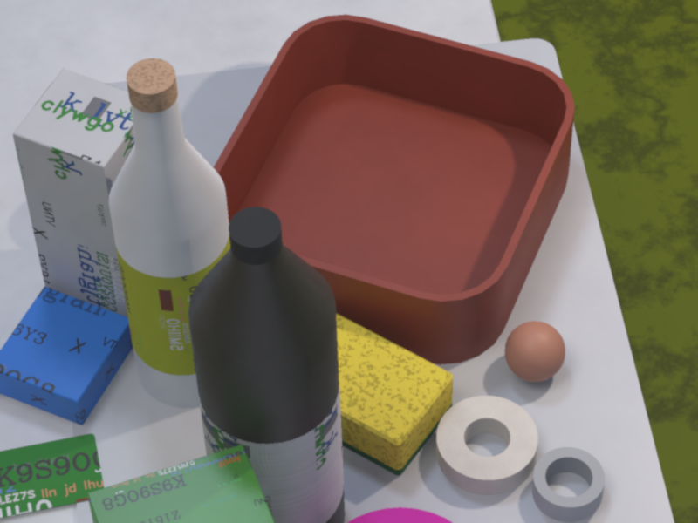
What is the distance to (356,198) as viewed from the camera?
1.655 metres

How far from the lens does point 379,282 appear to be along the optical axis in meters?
1.514

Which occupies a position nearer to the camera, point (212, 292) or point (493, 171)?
point (212, 292)

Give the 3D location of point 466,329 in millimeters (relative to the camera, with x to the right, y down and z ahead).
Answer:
(82, 47, 1532)

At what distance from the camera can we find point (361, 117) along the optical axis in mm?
1706

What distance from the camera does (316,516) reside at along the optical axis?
1.420 metres

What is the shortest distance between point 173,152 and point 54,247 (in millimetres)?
205

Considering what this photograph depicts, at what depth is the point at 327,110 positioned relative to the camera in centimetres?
171.1

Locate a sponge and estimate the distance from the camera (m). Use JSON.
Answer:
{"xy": [387, 397], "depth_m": 1.495}

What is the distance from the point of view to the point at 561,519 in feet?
4.842

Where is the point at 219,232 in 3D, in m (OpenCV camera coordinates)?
(-0.084, -0.019, 1.420)

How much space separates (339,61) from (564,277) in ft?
0.840

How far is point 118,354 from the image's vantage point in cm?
155.3

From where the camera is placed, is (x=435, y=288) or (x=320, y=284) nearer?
(x=320, y=284)

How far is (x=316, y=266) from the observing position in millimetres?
1524

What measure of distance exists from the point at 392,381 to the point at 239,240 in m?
0.298

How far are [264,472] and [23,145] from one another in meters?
0.282

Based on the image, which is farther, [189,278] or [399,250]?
[399,250]
